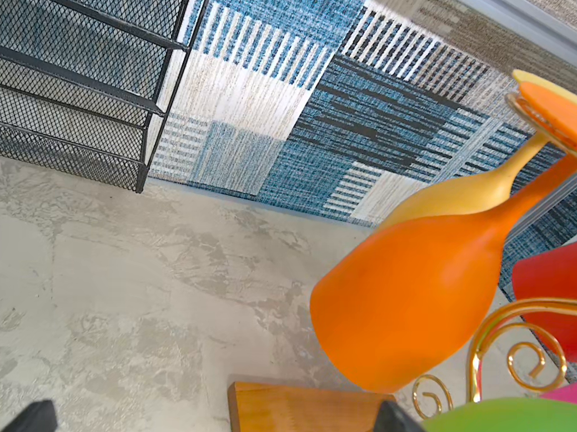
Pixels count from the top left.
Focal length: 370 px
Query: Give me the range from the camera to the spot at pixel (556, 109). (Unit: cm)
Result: ~17.9 centimetres
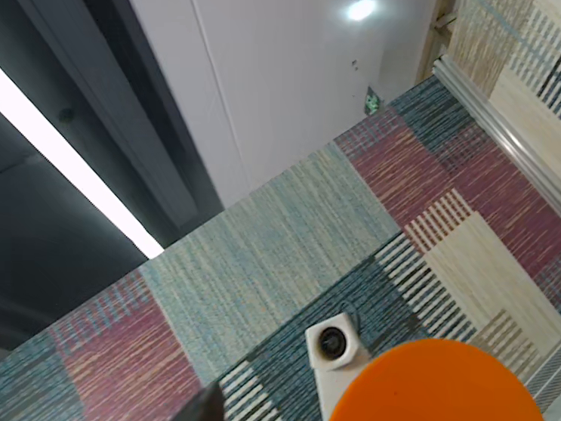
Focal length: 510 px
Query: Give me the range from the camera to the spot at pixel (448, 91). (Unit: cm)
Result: ~102.7 centimetres
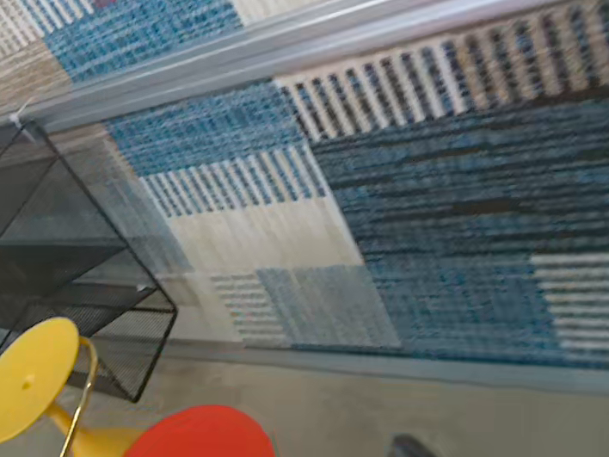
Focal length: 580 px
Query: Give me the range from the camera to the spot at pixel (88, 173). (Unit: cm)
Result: ~67.2 centimetres
